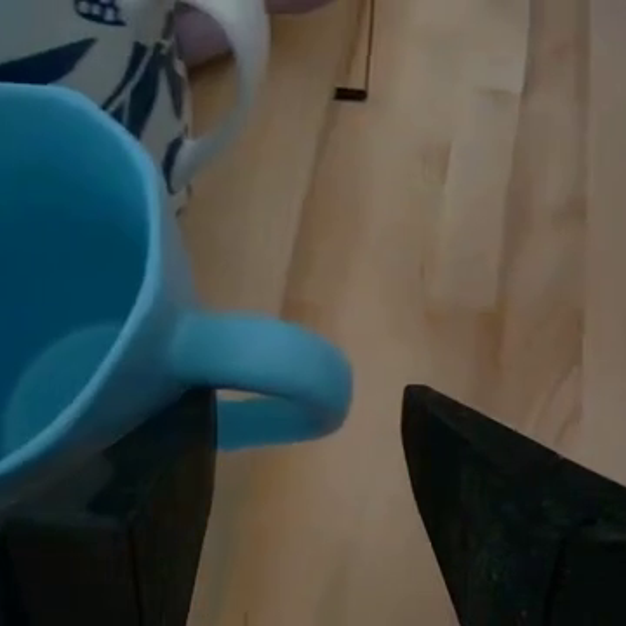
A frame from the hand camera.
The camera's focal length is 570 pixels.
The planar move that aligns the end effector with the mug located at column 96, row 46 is 51mm to the left and 71mm up.
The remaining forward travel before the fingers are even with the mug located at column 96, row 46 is 49mm.
